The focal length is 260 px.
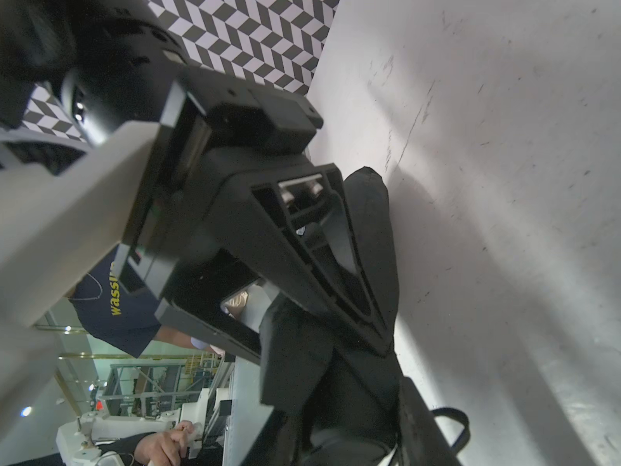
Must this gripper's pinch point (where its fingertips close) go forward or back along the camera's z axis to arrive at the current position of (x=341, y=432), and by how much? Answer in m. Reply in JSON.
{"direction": "back", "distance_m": 0.019}

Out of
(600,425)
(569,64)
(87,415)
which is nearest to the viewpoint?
(600,425)

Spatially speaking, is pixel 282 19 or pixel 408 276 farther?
pixel 282 19

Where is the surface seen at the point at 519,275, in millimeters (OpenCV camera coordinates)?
(89, 17, 104)

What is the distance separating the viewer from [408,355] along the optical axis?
15.0 cm

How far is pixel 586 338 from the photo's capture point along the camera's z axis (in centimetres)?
8.1

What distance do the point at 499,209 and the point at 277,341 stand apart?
114mm

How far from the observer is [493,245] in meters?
0.116

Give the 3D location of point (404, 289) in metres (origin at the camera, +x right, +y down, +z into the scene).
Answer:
(0.061, 0.035, 0.163)

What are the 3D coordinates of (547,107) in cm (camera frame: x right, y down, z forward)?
(10.3, -5.1, 10.7)

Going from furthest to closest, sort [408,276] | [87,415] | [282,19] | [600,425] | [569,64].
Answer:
[87,415], [282,19], [408,276], [569,64], [600,425]

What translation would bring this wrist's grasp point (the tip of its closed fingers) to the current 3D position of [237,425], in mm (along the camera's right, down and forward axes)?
(-143, 283, 394)

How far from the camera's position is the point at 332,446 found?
0.243ft

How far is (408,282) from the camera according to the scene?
16.0 centimetres

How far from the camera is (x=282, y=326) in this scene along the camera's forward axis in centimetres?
8.9

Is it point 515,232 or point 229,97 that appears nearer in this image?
point 229,97

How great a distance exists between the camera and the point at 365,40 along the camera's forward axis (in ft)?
0.978

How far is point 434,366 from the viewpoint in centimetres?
13.2

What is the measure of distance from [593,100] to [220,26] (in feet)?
1.674

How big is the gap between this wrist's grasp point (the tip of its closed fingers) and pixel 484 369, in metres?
0.072

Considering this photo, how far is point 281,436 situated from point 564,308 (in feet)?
0.347

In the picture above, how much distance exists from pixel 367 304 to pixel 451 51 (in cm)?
16.9

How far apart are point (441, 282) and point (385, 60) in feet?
0.677

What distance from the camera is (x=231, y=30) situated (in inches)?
17.78

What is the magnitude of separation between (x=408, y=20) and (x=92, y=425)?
1.050 meters

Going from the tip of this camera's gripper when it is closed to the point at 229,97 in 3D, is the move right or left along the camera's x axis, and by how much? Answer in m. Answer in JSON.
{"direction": "left", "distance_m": 0.032}

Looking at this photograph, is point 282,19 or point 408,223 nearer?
point 408,223
